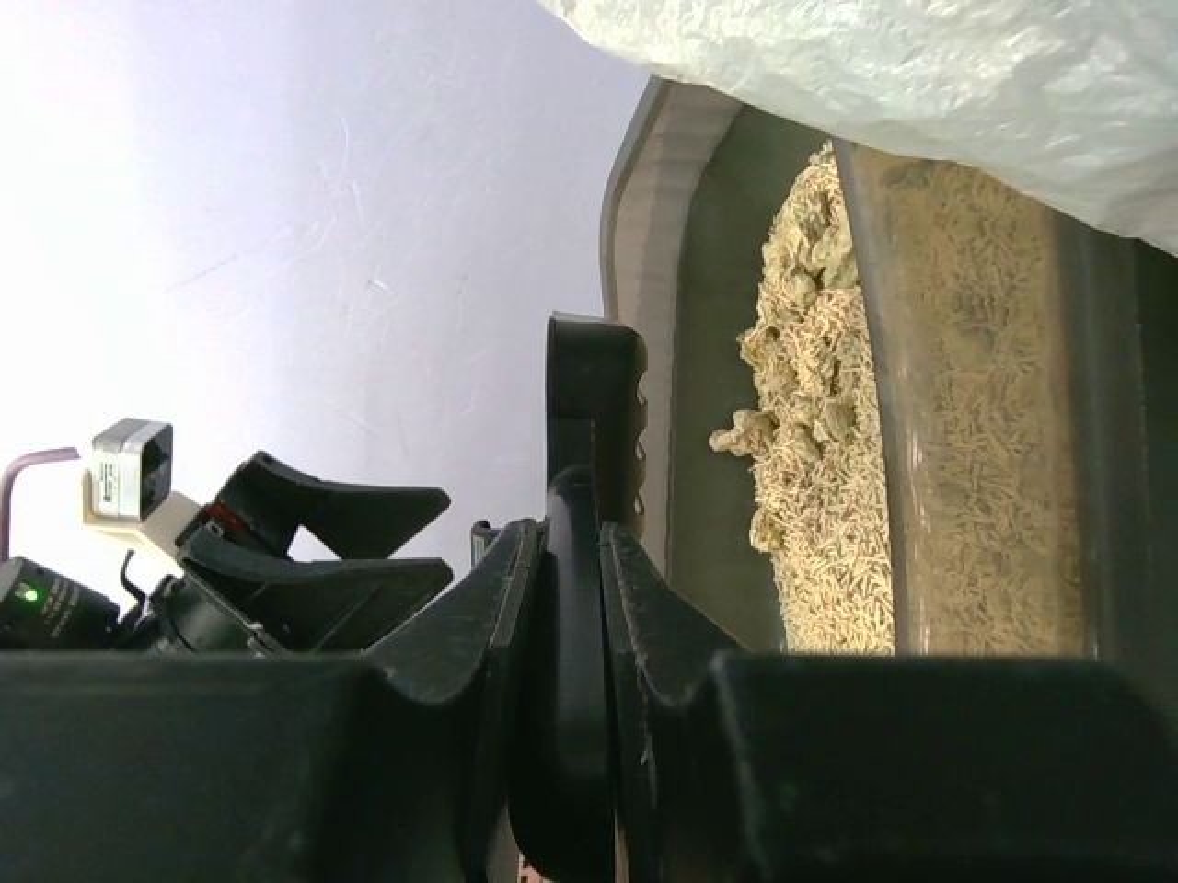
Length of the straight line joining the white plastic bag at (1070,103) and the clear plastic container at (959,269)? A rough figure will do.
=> roughly 7 cm
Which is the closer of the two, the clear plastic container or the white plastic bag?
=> the white plastic bag
